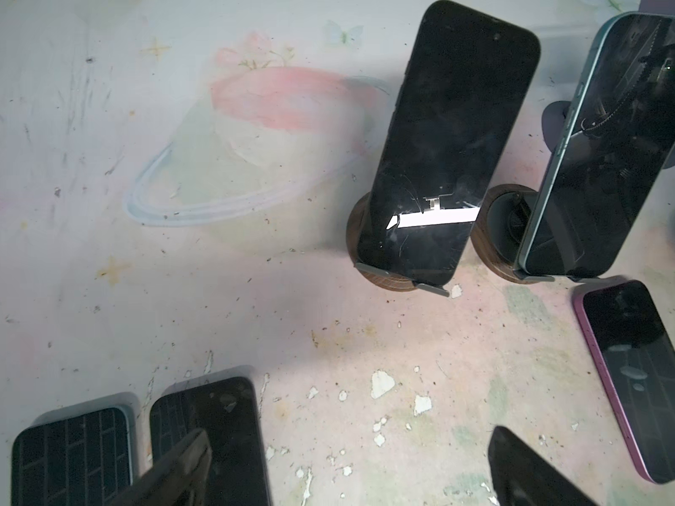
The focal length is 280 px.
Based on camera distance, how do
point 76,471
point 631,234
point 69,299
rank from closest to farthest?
1. point 76,471
2. point 69,299
3. point 631,234

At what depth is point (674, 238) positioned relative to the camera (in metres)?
0.28

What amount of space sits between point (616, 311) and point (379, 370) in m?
0.22

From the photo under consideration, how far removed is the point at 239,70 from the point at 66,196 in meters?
0.19

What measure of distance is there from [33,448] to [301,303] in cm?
19.6

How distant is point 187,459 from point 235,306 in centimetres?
16.1

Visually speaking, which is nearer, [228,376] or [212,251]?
[228,376]

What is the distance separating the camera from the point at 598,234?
201 millimetres

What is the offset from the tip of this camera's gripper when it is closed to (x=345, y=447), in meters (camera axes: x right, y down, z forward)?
(0.004, 0.078, 0.113)

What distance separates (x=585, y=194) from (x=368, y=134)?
188mm

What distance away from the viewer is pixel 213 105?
29.6 centimetres

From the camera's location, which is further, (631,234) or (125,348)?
(631,234)

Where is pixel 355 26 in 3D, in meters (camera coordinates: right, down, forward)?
(0.021, -0.239, 0.344)

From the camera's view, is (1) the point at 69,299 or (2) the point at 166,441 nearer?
(2) the point at 166,441

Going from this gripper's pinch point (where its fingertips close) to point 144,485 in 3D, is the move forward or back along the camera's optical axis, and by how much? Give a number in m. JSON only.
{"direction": "back", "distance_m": 0.023}

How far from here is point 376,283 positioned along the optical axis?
0.24 meters

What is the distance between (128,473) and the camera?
0.18 meters

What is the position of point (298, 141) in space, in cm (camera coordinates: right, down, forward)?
(-3.7, -10.0, 28.9)

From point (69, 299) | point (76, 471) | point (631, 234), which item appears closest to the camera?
point (76, 471)

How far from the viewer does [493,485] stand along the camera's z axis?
83 millimetres

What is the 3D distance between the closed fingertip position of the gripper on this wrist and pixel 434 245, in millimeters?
134

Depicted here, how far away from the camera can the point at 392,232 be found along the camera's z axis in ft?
0.62

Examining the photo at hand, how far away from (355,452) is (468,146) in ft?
0.69

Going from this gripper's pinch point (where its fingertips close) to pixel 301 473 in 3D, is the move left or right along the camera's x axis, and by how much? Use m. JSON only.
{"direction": "left", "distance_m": 0.028}

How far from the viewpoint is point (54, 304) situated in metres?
0.23

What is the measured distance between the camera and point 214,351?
220 mm

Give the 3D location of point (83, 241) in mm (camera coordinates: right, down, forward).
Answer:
(-209, -8, 243)
